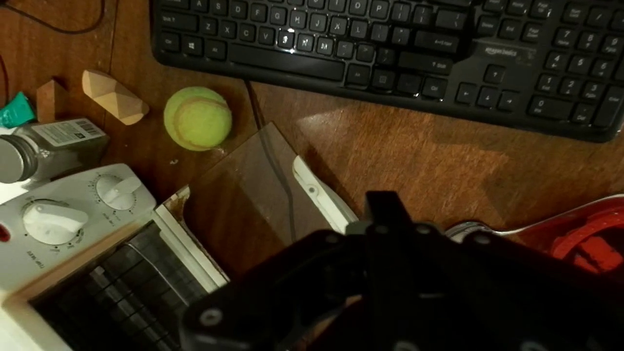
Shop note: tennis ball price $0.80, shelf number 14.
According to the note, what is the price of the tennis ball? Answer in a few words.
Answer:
$0.80
What depth does the camera see the tennis ball at pixel (198, 118) at?
Answer:
33.0cm
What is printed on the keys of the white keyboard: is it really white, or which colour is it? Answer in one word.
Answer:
Black
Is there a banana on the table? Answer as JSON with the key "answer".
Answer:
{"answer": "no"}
Give the depth of the spot at pixel (134, 296) relative to the camera.
Answer:
40.3cm
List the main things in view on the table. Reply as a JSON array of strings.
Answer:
["keyboard", "tennis ball", "toaster oven", "jar", "wooden block", "cable"]
